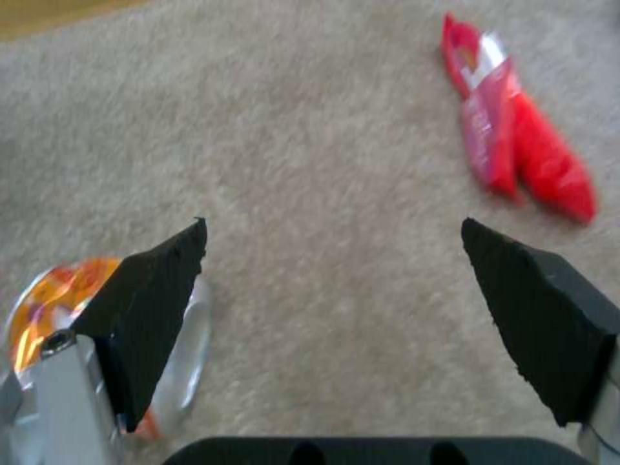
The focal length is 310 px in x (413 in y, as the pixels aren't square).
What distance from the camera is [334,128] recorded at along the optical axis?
375 millimetres

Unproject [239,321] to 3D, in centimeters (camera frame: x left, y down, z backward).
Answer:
(5.8, 5.7, -26.0)

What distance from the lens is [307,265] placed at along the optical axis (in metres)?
0.283

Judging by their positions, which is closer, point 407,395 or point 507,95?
point 407,395

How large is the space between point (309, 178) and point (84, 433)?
29.0 centimetres

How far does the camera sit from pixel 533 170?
0.283 m

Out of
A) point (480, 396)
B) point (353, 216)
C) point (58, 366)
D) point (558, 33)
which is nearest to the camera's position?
point (58, 366)

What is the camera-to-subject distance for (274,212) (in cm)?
31.6

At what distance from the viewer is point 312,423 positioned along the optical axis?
21.7 centimetres

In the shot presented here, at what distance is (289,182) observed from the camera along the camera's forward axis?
33.5 cm

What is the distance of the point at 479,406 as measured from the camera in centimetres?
21.4

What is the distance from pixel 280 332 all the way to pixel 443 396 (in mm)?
124

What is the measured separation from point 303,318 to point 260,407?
0.197 feet

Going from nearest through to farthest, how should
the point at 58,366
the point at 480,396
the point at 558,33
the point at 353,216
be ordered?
the point at 58,366 < the point at 480,396 < the point at 353,216 < the point at 558,33

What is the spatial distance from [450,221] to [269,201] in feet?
0.577

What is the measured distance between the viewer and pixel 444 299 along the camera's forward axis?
0.839 ft

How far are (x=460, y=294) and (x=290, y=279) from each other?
0.464 feet

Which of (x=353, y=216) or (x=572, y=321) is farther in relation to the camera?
(x=353, y=216)

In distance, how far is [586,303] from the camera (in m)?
0.077

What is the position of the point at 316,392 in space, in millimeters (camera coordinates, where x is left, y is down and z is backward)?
(-4, 89, -228)

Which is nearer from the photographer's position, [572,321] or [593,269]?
[572,321]

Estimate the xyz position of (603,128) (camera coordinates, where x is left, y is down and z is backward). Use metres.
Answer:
(-0.318, -0.081, -0.342)

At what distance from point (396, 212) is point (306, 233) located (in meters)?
0.088
